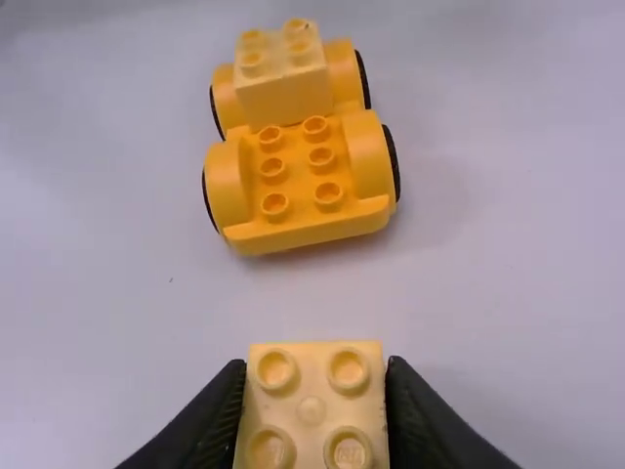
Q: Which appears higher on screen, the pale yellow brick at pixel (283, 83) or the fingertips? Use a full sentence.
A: The pale yellow brick at pixel (283, 83) is higher in the picture.
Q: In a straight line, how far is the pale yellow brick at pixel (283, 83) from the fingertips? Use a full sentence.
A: The Euclidean distance from the gripper fingertips to the pale yellow brick at pixel (283, 83) is 9.2 centimeters.
